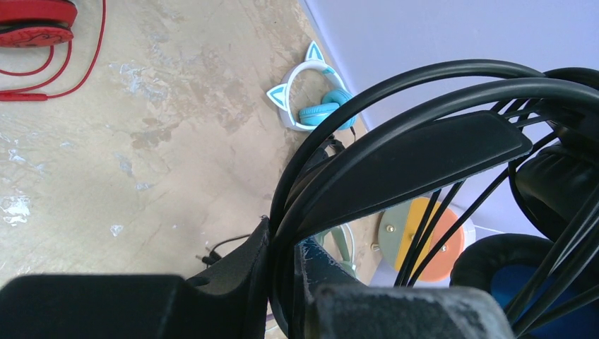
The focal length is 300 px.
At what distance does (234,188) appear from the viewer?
0.57 m

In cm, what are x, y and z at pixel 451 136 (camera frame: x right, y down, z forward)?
(5.4, -1.3, 11.1)

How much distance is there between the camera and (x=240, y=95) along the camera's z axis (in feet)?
1.78

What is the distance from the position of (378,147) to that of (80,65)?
0.42 metres

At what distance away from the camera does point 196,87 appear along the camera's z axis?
19.05 inches

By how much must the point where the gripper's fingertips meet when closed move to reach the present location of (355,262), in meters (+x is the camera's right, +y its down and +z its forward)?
(0.163, 0.247, 0.769)

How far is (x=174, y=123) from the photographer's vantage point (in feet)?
1.54

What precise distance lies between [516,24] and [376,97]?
499mm

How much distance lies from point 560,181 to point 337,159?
0.394ft

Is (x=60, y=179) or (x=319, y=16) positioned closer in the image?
(x=60, y=179)

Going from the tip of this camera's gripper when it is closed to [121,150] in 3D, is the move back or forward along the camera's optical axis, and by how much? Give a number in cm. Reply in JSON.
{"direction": "forward", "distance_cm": 27.4}

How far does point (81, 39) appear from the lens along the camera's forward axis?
0.37 m

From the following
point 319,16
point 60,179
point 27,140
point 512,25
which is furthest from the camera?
point 319,16

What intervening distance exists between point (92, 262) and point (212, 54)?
359 mm

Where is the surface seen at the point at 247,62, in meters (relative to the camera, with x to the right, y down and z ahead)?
(-0.101, -0.197, 0.542)

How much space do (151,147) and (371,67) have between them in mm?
482

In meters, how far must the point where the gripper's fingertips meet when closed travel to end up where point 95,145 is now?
0.37

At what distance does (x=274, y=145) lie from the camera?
2.023ft

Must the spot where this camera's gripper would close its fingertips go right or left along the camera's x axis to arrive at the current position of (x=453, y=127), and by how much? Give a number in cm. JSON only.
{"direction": "right", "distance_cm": 6.4}

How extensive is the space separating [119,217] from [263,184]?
261mm

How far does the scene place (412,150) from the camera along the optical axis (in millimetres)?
113

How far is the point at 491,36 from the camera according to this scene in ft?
1.62

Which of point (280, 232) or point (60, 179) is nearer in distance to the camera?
point (280, 232)

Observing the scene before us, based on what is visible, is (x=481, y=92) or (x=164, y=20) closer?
(x=481, y=92)

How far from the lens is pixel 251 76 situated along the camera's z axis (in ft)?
1.81

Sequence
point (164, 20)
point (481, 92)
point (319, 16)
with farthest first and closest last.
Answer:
1. point (319, 16)
2. point (164, 20)
3. point (481, 92)

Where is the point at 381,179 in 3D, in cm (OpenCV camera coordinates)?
(2.8, 0.2, 11.1)
